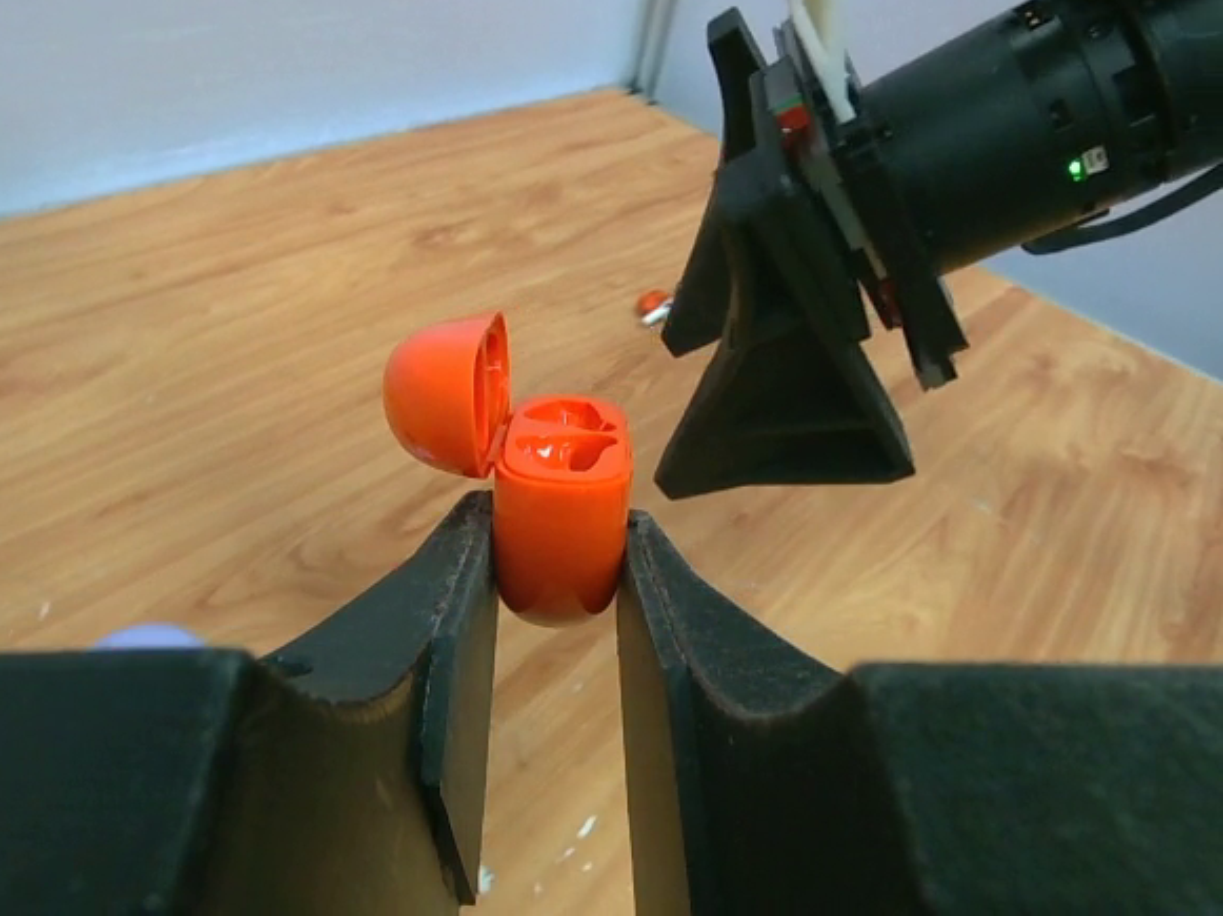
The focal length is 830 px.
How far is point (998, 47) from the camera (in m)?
0.19
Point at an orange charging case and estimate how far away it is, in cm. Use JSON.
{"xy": [556, 453], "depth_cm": 12.2}
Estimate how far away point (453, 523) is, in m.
0.13
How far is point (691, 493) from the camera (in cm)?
26.3
